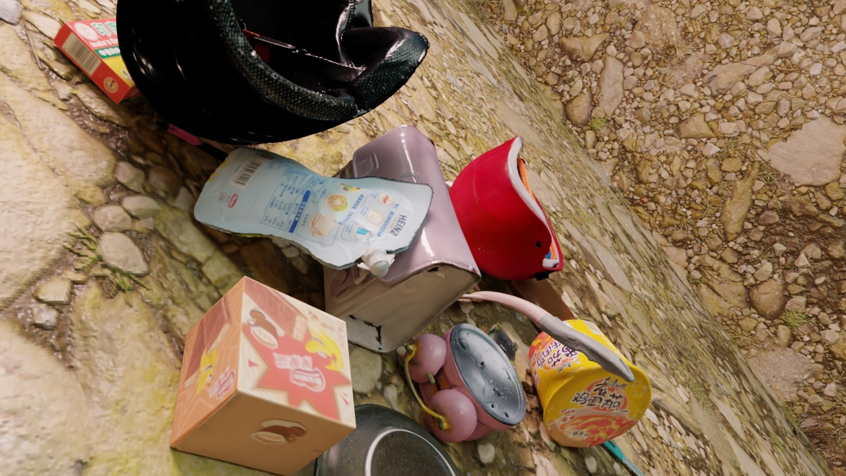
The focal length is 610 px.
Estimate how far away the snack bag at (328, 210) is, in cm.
53.7
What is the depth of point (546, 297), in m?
0.981
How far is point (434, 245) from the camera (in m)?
0.564
